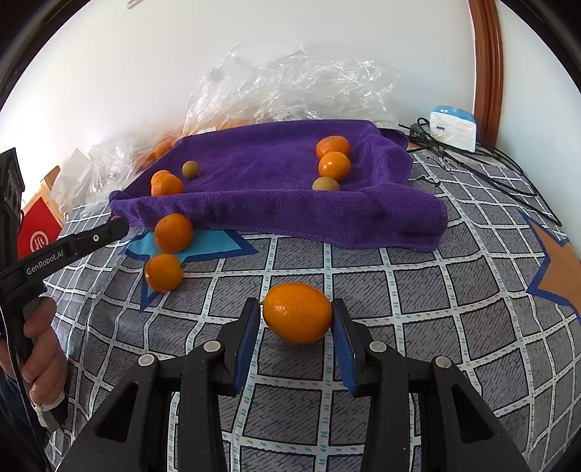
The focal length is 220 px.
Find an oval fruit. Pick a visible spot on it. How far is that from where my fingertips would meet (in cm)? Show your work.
Where the fingertips would meet: at (296, 309), depth ≈ 12.9 cm
Oval fruit: at (297, 312), depth ≈ 9.9 cm
Forward = object depth - fingertip depth = 9.9 - 12.9 = -3.0 cm
Right of the fingertips ≈ 0.0 cm
Down from the fingertips ≈ -0.7 cm
Total distance = sqrt(forward^2 + right^2 + down^2) = sqrt((-3.0)^2 + 0.0^2 + (-0.7)^2) = 3.1 cm
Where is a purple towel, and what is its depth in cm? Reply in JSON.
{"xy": [259, 173], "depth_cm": 26.2}
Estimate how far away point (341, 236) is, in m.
0.164
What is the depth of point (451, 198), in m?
0.175
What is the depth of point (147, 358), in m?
0.061
